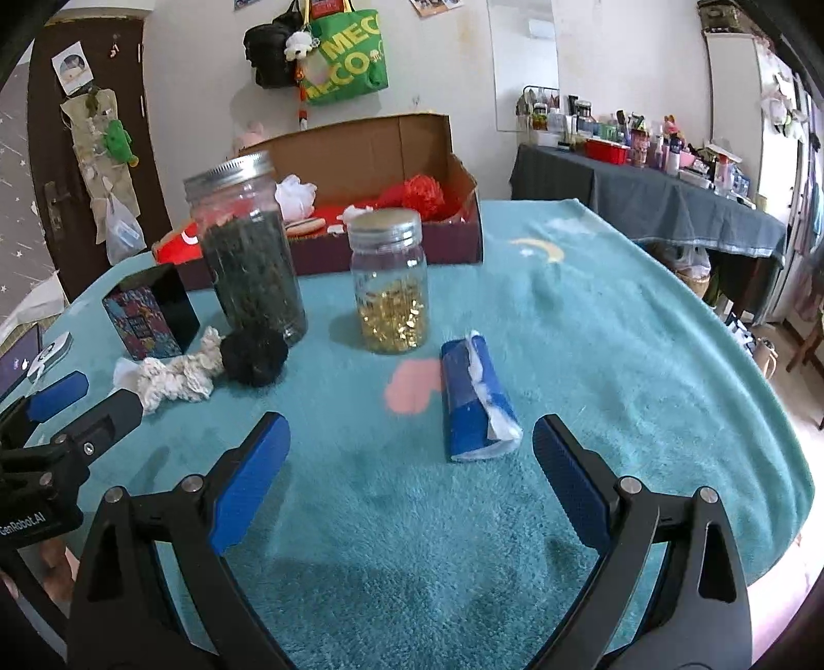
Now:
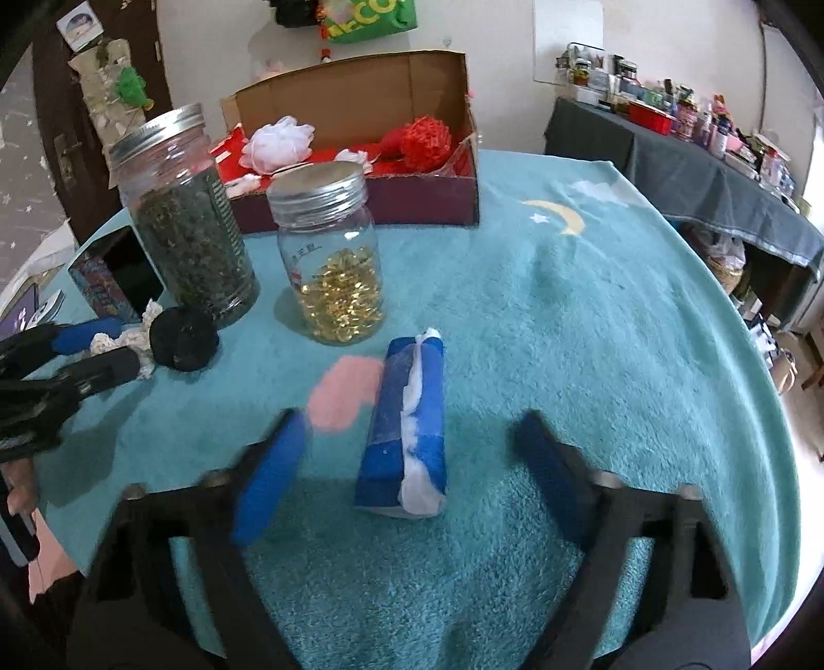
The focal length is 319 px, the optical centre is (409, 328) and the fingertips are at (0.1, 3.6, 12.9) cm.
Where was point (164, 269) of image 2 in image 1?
[230, 295]
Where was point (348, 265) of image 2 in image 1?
[408, 287]
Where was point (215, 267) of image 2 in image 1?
[280, 295]
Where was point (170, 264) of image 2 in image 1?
[239, 290]
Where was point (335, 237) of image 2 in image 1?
[398, 265]
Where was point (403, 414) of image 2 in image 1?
[473, 383]
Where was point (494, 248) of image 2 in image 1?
[498, 276]
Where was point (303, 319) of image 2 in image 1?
[361, 337]
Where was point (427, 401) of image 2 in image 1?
[488, 373]
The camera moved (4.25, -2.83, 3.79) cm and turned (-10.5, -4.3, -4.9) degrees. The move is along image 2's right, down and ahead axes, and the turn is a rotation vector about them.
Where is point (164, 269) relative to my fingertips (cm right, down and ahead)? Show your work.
In image 1: (230, 295)
Lens distortion: too large to triangulate
Estimated depth: about 13.4 cm
Right of the camera: about -13.4 cm
Down from the camera: about -3.3 cm
From the fingertips = (right, down, depth) - fingertips = (-13.4, -3.3, 13.4) - (0.1, 3.6, 12.9) = (-13.5, -6.9, 0.5) cm
Is that point where the fingertips would close? no
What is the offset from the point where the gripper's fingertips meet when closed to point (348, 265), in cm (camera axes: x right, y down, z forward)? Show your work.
In image 1: (408, 287)
Lens distortion: small
Corrected for the turn = (408, 287) rotated by (10.5, 4.3, 4.9) degrees = (439, 226)
Disparity in x = 439 - 348 = 91 px
Pixels from centre = 439 - 409 = 30 px
Depth = (focal length * move right - pixels from centre * move ahead) / disparity = (319 * 4.25 - 30 * 3.79) / 91 = (1355.75 - 113.7) / 91 = 1242.05 / 91 = 13.6 cm
Right of the camera = (x - centre x) * depth / focal length = (348 - 409) * 13.6 / 319 = -2.6 cm
Down from the camera = (y - centre y) * depth / focal length = (265 - 328) * 13.6 / 319 = -2.7 cm
From the fingertips = (right, down, depth) - fingertips = (-2.6, -2.7, 13.6) - (0.1, 3.6, 12.9) = (-2.7, -6.3, 0.7) cm
Is that point where the fingertips would close? no
